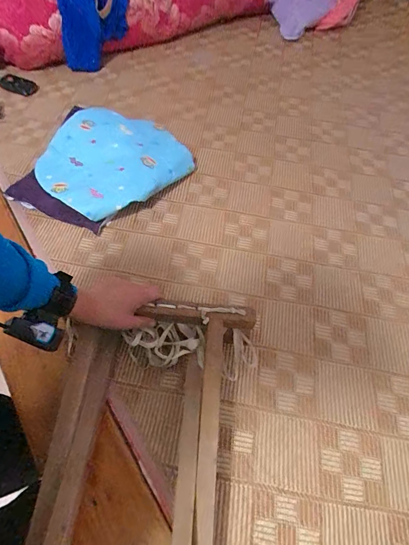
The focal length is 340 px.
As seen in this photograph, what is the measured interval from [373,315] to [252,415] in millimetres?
328

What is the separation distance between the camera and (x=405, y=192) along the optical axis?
34.60 inches

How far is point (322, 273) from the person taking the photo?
0.745 meters

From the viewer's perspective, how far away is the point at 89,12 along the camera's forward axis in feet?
3.353

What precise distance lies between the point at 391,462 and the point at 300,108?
98.2 centimetres

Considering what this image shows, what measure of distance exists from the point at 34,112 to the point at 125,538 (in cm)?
102.8

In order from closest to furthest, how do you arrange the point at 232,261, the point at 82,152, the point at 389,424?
1. the point at 389,424
2. the point at 232,261
3. the point at 82,152

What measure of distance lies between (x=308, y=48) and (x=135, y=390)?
4.010 ft

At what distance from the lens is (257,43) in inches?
46.62

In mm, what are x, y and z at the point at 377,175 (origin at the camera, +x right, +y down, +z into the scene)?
(463, -260, 918)

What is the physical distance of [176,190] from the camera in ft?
2.757

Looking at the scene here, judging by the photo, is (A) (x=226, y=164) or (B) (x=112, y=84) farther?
(B) (x=112, y=84)

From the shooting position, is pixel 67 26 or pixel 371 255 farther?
pixel 67 26

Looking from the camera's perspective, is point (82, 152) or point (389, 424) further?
point (82, 152)

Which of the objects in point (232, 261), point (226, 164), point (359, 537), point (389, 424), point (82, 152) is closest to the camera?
point (359, 537)

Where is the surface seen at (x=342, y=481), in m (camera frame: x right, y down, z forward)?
(0.213, 0.323, 0.528)

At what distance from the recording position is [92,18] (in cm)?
103.2

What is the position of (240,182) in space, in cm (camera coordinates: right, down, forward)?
(9.3, -23.6, 89.2)

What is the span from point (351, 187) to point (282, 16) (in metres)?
0.834

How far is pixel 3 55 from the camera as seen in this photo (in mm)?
1000

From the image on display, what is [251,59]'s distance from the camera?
123.2cm

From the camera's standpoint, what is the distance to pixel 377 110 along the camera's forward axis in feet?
3.467

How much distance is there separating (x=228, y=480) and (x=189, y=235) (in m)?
0.479
